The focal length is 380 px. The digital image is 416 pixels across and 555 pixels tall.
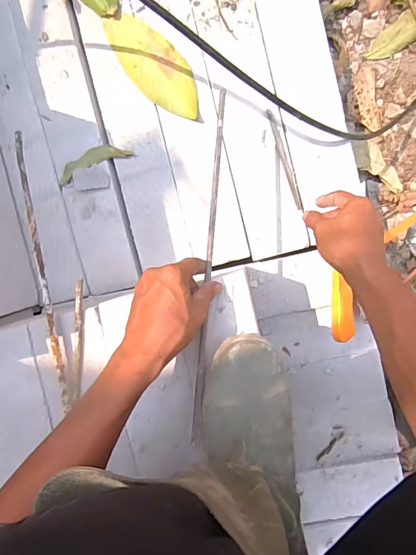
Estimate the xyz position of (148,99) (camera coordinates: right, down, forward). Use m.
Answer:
(-0.101, -0.304, 0.643)

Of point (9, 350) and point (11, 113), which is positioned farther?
point (11, 113)

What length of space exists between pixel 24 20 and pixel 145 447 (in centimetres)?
71.7

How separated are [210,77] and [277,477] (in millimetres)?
601

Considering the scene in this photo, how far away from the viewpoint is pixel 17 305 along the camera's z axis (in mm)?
606

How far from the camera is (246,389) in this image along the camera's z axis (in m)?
0.415

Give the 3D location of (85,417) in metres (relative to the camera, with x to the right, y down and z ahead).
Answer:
(-0.108, 0.123, 0.330)

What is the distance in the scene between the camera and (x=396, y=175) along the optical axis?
2.586 feet

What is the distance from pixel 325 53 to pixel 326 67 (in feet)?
0.071

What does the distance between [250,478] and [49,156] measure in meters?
0.602

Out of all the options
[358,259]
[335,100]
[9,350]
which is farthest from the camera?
[335,100]

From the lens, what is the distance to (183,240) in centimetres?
66.2

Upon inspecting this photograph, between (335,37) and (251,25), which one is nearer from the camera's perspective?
(251,25)

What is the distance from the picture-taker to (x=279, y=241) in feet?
2.105

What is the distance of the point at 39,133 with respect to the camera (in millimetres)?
658

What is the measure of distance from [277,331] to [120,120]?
0.460 metres

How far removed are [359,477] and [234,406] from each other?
16.15 inches

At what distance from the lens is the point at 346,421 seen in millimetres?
675

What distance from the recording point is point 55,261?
0.669 m

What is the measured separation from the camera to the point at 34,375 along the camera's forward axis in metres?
0.494

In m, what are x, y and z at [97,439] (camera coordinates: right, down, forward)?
(-0.095, 0.140, 0.325)

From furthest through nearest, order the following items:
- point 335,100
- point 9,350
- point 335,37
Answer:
point 335,37 → point 335,100 → point 9,350

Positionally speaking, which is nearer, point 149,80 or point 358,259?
point 358,259
